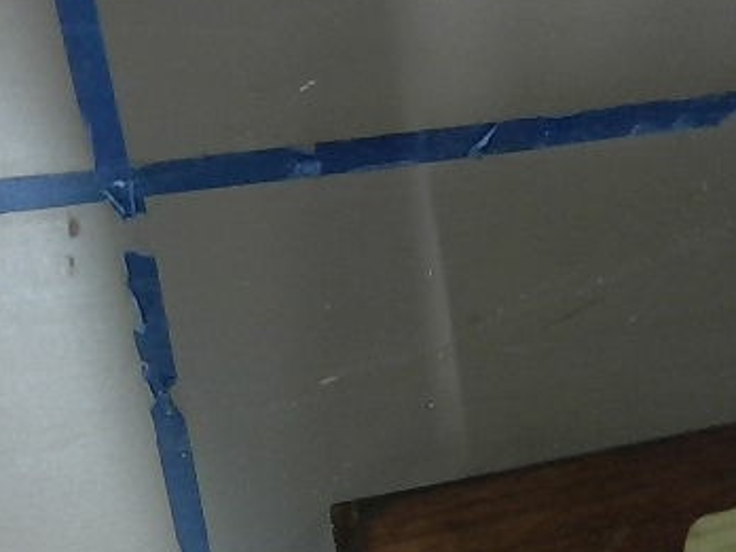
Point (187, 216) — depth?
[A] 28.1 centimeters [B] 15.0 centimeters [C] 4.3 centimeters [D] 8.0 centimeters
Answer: A
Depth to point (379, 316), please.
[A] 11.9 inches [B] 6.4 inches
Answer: A
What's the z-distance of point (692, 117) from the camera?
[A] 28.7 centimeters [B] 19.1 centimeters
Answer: A
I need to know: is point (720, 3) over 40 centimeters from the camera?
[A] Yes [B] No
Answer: B
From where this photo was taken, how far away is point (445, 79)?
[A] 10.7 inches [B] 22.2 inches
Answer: A
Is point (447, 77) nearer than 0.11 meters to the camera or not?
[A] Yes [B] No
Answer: B
